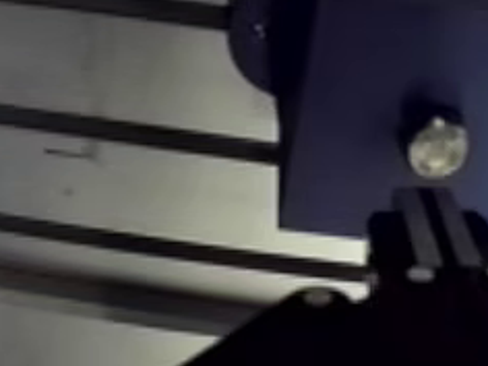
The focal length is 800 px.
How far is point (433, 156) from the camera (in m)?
0.21
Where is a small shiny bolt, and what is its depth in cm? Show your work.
Position in the image: (439, 145)
Edge pixels: (416, 172), (461, 127)
Size in pixels = sqrt((461 - 416)^2 + (172 - 127)^2) = 64 px
True size ≈ 1.7 cm
Depth = focal length * true size / size in pixels = 800 * 1.7 / 64 = 21.2 cm
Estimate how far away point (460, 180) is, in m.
0.22
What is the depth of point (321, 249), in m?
0.32
